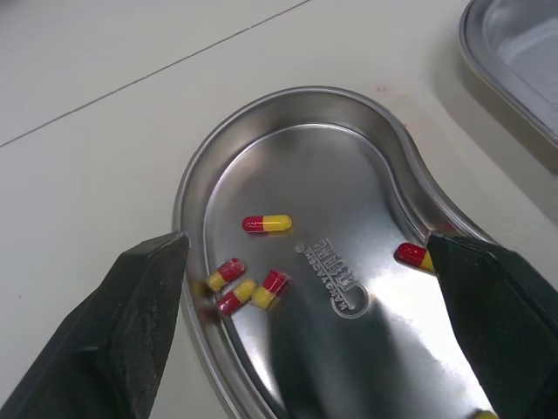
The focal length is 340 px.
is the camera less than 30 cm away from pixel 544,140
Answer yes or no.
yes

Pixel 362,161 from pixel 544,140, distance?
8.4 cm or so.

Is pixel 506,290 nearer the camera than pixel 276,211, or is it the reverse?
It looks like pixel 506,290 is nearer.

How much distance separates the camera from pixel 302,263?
15.7 cm from the camera.

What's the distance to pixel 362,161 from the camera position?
I'd estimate 17.0 cm.

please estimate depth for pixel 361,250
It's 15.3 cm away.

